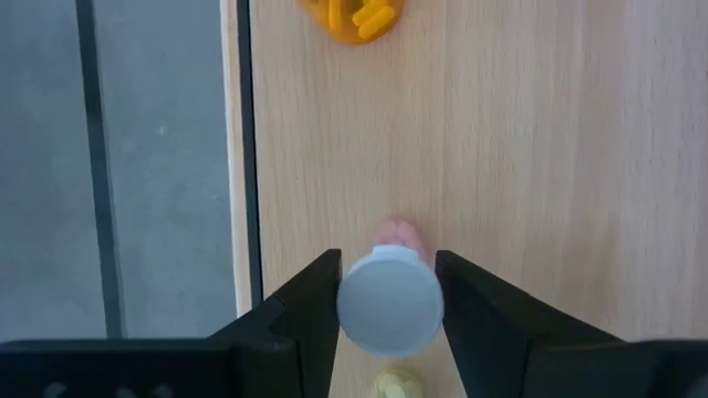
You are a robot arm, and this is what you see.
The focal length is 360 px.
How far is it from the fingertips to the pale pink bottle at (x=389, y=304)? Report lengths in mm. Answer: ~24 mm
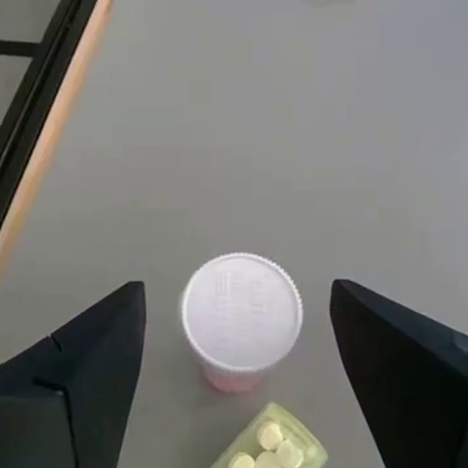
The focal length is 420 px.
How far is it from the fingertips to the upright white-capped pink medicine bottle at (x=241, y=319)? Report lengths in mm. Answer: ~20 mm
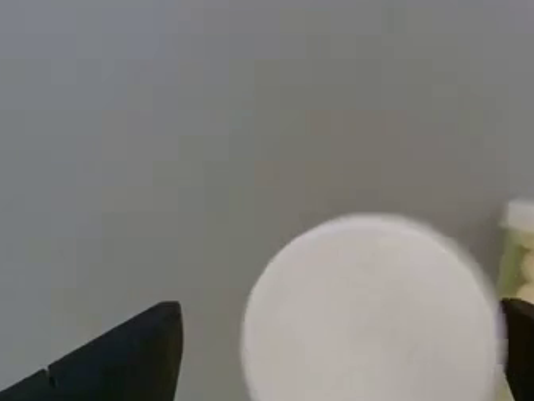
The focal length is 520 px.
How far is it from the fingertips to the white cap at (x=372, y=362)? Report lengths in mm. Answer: ~24 mm
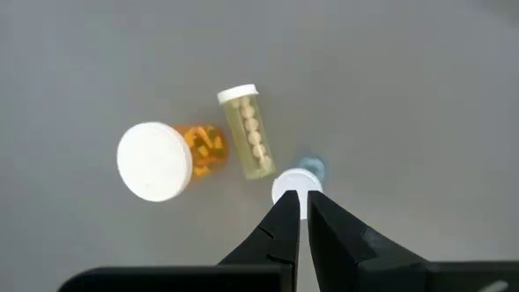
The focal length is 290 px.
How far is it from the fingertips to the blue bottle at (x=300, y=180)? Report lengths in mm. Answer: ~56 mm
